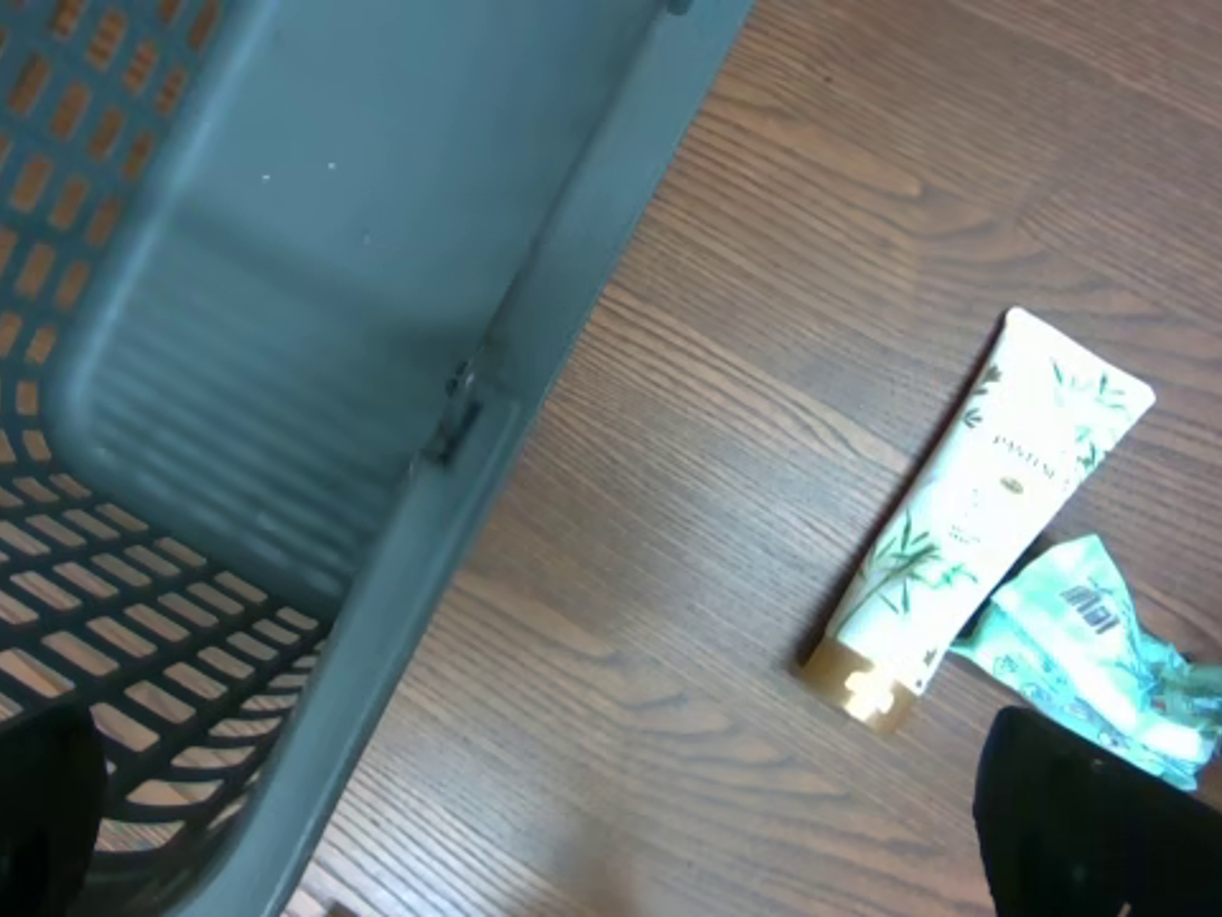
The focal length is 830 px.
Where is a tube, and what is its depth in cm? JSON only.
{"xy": [1052, 406], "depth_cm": 39.0}
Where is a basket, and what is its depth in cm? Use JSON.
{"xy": [164, 253], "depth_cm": 46.3}
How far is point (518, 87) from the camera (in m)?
0.442
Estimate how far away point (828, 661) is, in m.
0.384
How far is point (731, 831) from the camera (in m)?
0.420
